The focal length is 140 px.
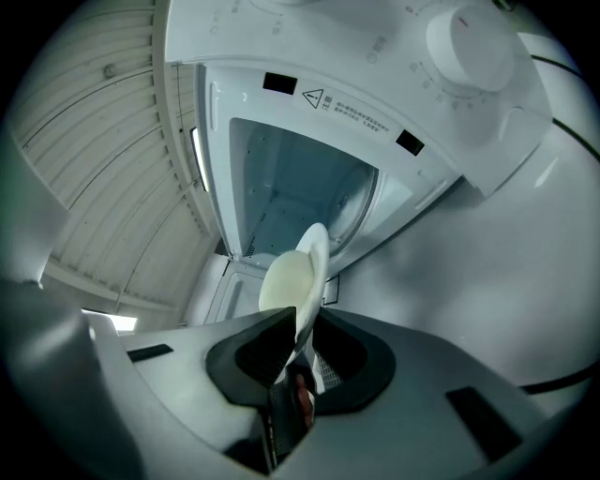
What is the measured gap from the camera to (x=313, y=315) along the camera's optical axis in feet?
0.314

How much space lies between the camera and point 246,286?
26.5cm

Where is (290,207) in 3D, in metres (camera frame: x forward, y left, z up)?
(0.397, 0.033, 0.087)

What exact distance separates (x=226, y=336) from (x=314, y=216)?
37.3cm

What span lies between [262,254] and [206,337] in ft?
0.812

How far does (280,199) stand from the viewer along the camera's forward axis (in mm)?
400

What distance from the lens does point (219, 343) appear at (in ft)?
0.172

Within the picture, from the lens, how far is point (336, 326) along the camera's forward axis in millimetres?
76

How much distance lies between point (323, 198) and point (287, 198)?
0.355 feet

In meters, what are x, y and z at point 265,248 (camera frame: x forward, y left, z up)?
(0.307, 0.079, -0.024)

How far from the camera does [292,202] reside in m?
0.408

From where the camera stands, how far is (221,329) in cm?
6.3

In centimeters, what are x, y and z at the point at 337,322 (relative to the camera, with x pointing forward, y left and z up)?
(7.8, -2.2, -5.2)

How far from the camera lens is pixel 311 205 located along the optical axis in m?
0.421

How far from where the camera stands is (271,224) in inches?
13.61
